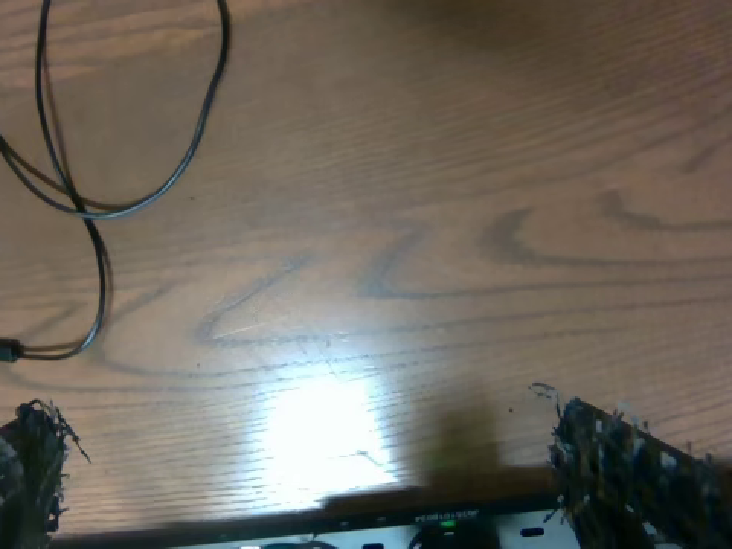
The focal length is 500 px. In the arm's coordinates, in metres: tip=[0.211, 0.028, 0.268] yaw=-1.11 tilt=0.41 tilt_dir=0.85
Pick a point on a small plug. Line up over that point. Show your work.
Small plug: at (0, 349)
Going straight down, the gripper lands at: (358, 300)
Error right in the picture ≈ -0.303 m
Error up in the picture ≈ -0.050 m
Picture right, in the arm's axes = (cos(yaw), sin(yaw)) = (cos(-1.11), sin(-1.11)) = (0.445, -0.896)
Picture up, in the arm's axes = (-sin(yaw), cos(yaw)) = (0.896, 0.445)
Move = error right * picture right + error up * picture up = -0.303 * (0.445, -0.896) + (-0.050) * (0.896, 0.445) = (-0.180, 0.249) m
Goal = tip + move = (0.211, 0.028) + (-0.180, 0.249) = (0.031, 0.277) m
Length of the move = sqrt((-0.180)^2 + 0.249^2) = 0.307 m
Lined up before moving (within 0.02 m)? 0.307 >= 0.02, so no
